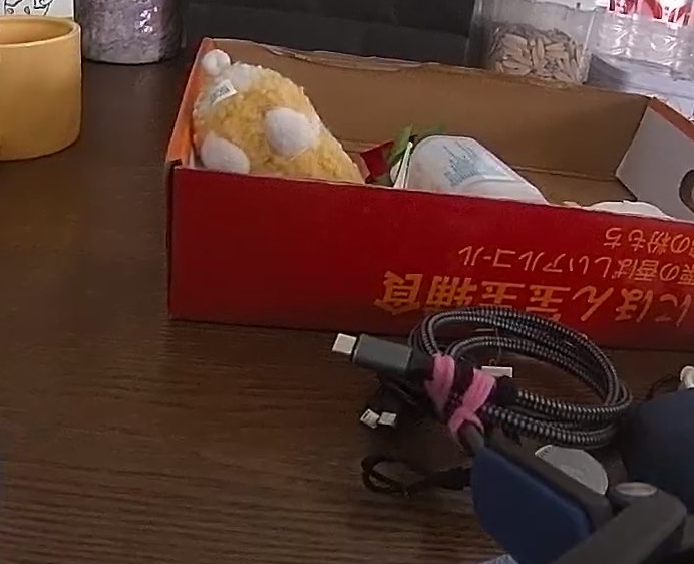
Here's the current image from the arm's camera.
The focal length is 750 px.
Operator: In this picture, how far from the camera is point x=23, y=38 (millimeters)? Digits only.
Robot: 469
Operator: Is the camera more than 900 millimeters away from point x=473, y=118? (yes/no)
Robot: no
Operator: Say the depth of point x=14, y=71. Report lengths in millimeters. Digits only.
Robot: 406
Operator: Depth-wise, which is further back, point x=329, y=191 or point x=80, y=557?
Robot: point x=329, y=191
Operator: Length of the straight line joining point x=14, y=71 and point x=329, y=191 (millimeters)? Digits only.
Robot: 244
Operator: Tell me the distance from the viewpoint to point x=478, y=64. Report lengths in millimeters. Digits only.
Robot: 694
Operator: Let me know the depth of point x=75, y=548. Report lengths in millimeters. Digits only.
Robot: 206
